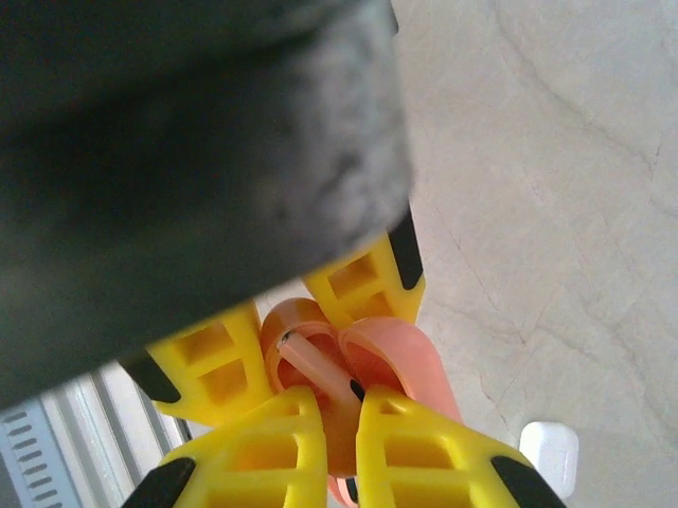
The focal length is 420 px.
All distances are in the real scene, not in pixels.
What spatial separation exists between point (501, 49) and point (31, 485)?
0.512 m

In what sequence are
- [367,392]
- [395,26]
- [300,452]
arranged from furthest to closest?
[395,26] > [367,392] > [300,452]

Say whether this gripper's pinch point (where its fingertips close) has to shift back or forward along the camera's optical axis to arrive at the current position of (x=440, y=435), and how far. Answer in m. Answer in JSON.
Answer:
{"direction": "back", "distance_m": 0.024}

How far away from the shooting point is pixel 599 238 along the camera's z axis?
1.144 ft

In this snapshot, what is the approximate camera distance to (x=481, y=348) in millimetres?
342

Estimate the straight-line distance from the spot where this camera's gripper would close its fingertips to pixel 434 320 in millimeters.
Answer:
260

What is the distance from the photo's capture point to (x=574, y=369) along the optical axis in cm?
34.8

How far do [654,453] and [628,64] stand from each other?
333 mm

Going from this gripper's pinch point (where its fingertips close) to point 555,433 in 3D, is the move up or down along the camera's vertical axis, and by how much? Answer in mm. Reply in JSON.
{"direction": "down", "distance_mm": 107}

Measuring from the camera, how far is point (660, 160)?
35.2cm

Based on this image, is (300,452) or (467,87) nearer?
(300,452)

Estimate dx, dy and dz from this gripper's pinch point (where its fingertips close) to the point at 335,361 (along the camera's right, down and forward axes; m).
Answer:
(-0.001, -0.011, 0.001)

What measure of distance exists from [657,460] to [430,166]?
31.7 cm

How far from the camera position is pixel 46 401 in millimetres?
321

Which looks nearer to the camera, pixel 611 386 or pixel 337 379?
pixel 337 379

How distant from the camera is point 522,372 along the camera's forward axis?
0.345 m

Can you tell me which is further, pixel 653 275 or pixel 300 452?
pixel 653 275

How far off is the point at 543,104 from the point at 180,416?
0.367 meters

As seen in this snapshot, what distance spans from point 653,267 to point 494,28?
0.243m

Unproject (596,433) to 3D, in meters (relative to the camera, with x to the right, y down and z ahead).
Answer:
(0.223, 0.151, 0.349)

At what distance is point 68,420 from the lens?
1.051ft

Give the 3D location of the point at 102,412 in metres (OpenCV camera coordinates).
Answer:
(-0.182, 0.123, 0.323)

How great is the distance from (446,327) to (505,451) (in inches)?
11.24

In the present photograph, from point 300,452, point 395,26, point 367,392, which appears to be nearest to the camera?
point 300,452

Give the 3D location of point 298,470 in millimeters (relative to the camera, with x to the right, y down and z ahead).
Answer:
(-5, 31, 60)

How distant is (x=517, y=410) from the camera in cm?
34.4

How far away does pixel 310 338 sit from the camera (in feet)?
0.311
